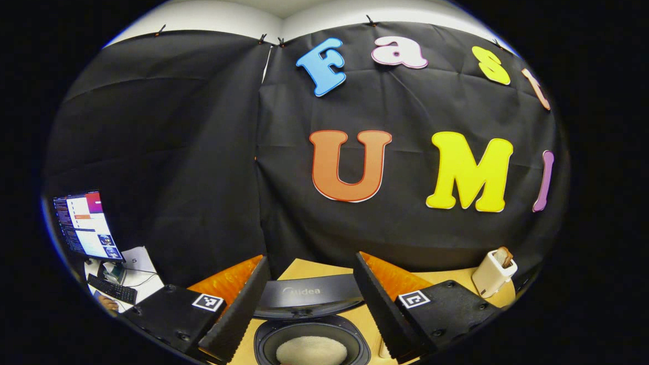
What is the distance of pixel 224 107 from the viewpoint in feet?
1.91

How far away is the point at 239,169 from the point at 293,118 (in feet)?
1.09

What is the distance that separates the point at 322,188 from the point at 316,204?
77 millimetres

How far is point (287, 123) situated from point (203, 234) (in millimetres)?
657

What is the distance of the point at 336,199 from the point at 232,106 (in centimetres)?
60.6

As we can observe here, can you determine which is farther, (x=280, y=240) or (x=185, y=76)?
(x=280, y=240)

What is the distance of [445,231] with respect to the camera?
48.8 centimetres

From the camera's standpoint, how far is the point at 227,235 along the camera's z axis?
68.1cm

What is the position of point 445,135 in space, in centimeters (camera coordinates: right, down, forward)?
(38.1, -16.8, 44.1)

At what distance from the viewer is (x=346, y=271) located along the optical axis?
24.86 inches

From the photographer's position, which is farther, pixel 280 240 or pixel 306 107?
pixel 280 240

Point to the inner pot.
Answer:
(313, 344)

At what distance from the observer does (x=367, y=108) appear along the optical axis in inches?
22.04

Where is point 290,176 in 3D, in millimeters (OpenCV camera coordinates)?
(-136, -27, 686)

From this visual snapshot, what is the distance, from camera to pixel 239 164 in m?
0.68

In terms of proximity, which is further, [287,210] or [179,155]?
[287,210]

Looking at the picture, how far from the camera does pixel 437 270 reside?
0.54 meters

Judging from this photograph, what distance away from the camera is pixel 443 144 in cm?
45.2
